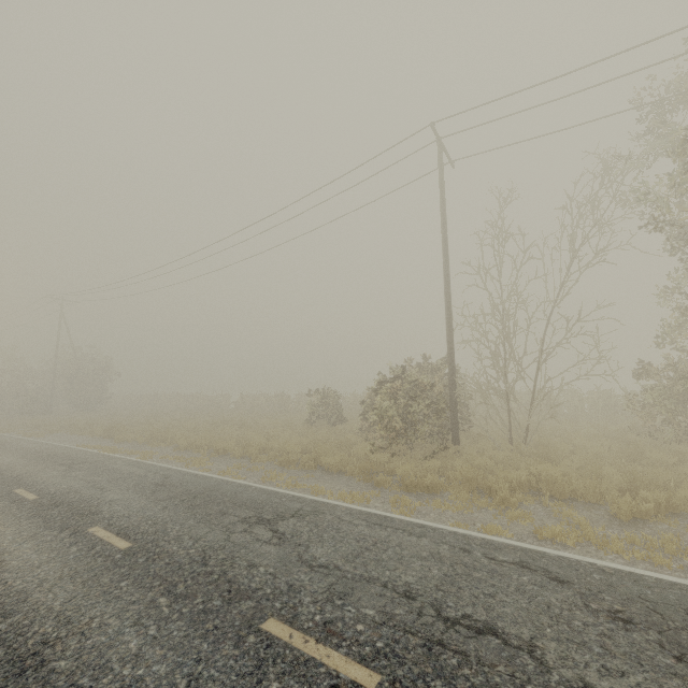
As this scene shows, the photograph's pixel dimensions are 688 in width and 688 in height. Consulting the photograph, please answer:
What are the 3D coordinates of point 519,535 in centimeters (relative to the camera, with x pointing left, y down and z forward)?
(-322, 352, 630)

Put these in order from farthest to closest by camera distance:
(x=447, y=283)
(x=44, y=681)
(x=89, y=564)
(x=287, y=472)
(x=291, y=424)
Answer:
(x=291, y=424)
(x=447, y=283)
(x=287, y=472)
(x=89, y=564)
(x=44, y=681)

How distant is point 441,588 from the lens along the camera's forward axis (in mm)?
4539

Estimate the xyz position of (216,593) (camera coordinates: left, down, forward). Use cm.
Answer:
(170, 334, 459)

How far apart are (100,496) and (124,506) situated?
55.1 inches

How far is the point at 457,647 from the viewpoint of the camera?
3555 millimetres

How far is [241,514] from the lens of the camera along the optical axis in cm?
729

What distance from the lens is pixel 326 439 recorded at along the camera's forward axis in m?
14.8

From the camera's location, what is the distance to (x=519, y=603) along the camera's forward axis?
165 inches

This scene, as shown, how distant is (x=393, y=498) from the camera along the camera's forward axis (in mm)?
8141

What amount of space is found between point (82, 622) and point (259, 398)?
25379 millimetres

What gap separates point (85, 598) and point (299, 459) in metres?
8.29

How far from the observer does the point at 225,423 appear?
21344mm

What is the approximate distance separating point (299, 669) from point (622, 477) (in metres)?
8.57

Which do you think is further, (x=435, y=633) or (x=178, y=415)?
(x=178, y=415)

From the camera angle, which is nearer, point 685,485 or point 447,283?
point 685,485

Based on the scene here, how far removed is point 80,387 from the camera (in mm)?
34594

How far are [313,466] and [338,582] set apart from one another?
6.54 meters

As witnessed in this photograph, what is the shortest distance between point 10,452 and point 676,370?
1056 inches

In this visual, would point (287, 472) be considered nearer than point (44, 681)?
No

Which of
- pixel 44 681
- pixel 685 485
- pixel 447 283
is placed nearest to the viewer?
pixel 44 681

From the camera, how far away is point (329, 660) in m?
3.46
